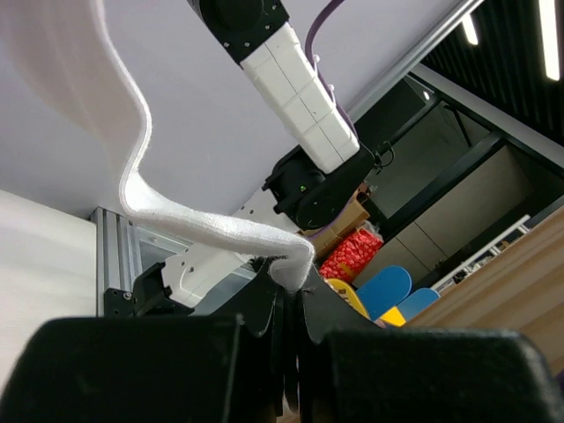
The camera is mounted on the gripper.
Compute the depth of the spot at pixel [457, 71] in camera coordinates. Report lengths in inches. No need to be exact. 140 in
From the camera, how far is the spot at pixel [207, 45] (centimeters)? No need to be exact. 58 cm
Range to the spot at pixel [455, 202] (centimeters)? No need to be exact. 362 cm
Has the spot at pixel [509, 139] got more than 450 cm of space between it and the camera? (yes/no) No
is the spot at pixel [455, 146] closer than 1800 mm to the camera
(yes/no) No
